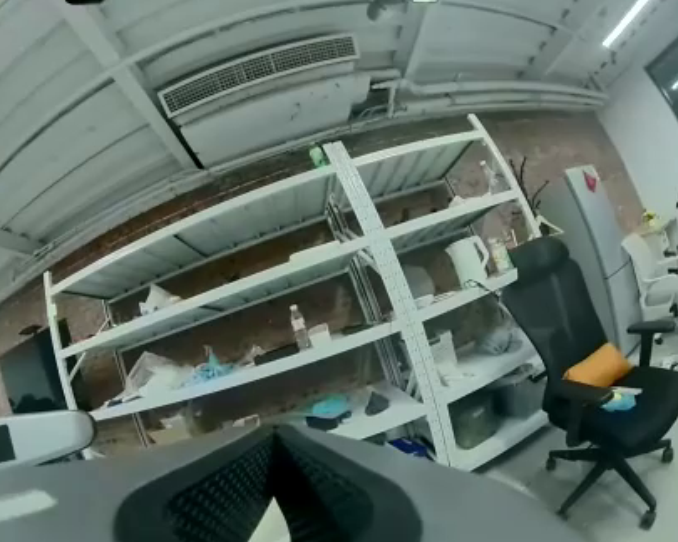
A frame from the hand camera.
the vent duct at <255, 71> z-depth ... 4.2ft
range pixel <451, 188> to pixel <451, 412> ... 5.1ft
